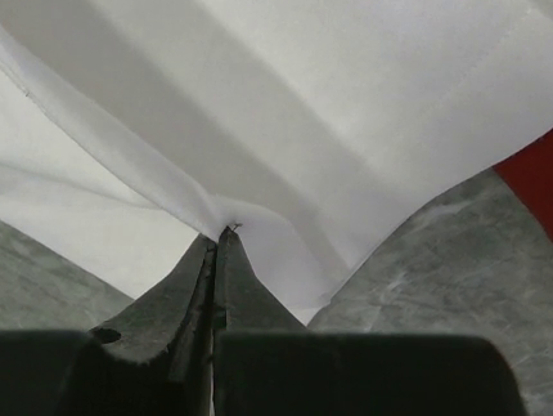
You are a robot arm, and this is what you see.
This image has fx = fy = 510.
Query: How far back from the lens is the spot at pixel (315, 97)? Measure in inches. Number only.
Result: 6.7
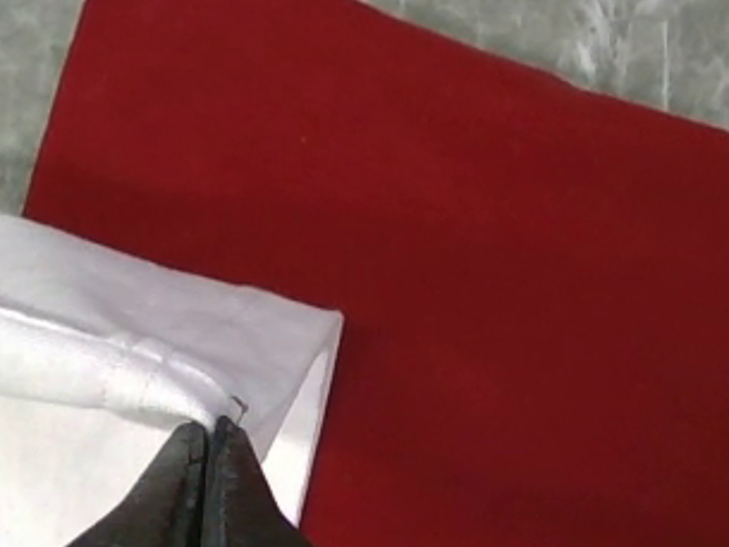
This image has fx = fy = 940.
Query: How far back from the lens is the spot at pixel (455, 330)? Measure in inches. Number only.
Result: 9.8
